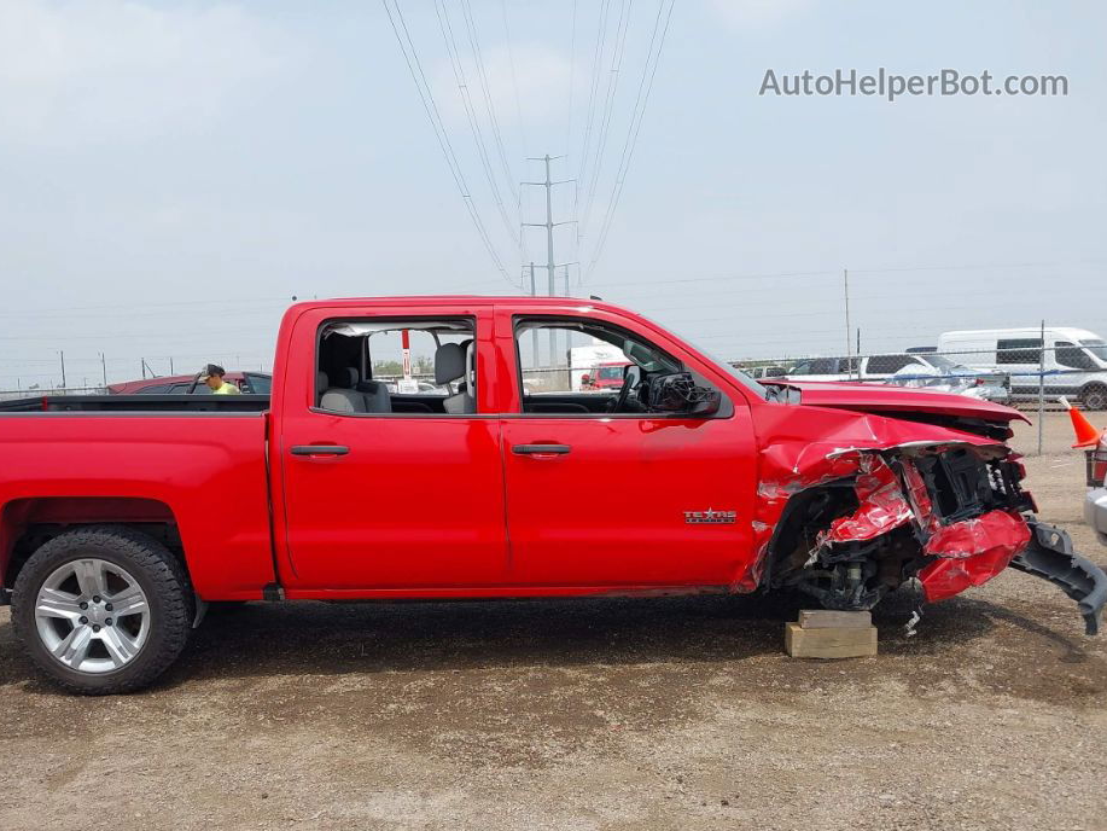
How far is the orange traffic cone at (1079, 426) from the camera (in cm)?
667.6
